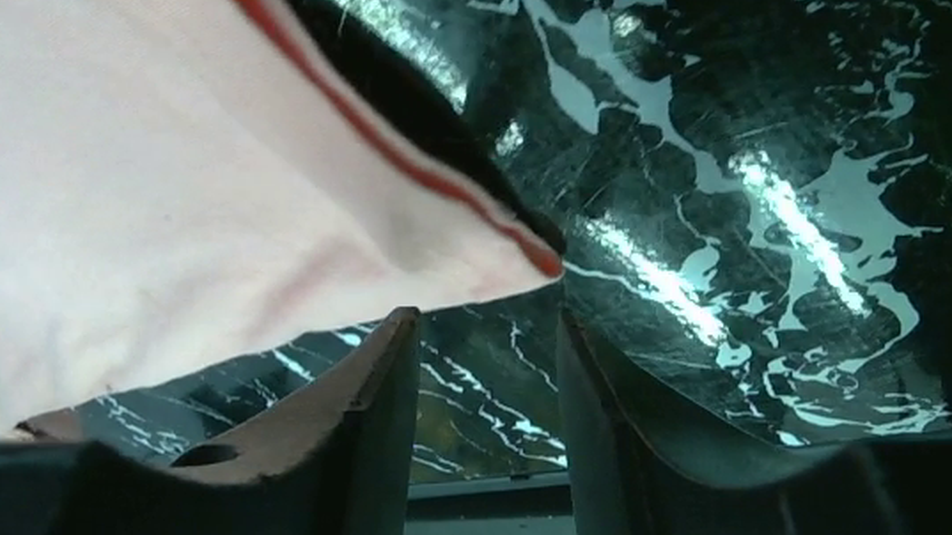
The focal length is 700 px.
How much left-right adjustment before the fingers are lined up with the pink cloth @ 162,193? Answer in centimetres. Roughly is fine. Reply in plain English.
The lateral move that lines the hand up with the pink cloth @ 162,193 is 8 cm to the left.

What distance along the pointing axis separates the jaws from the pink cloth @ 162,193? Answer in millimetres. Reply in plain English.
The approach-axis offset between the TCP and the pink cloth @ 162,193 is 40 mm.

